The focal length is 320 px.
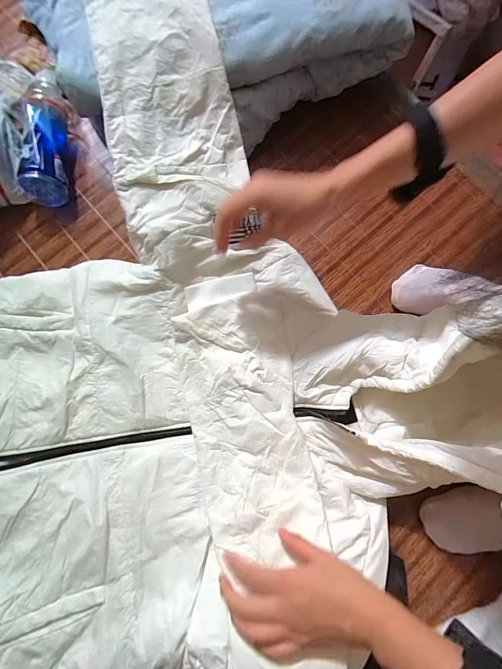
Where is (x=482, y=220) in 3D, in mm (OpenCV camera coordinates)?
(377, -185, 527)

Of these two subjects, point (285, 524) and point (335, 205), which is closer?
point (335, 205)

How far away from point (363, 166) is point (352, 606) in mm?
437

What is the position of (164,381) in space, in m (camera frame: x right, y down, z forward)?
(-0.128, 0.069, 0.477)

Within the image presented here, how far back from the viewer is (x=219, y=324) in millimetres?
468

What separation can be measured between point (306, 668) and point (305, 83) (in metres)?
0.753

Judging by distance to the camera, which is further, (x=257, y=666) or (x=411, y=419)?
(x=411, y=419)

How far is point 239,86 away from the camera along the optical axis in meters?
0.471

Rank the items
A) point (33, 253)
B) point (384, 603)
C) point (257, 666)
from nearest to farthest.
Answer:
point (384, 603)
point (257, 666)
point (33, 253)

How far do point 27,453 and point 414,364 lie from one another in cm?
53.6

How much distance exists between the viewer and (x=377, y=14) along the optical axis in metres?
0.442

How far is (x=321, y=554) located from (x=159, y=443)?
0.824ft

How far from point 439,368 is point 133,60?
560 millimetres

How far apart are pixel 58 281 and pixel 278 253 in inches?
13.20

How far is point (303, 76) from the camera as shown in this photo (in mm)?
483

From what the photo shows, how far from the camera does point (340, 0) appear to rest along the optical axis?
1.402 feet

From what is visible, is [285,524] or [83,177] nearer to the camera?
[285,524]

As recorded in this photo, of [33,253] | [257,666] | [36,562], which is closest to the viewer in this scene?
[257,666]

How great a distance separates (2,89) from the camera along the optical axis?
551 mm

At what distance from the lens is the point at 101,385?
1.519 feet

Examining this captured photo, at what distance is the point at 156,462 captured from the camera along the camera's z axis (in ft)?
1.487

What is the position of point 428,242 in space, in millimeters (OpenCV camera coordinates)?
(290, -150, 530)

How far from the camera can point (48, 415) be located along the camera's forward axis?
1.478ft
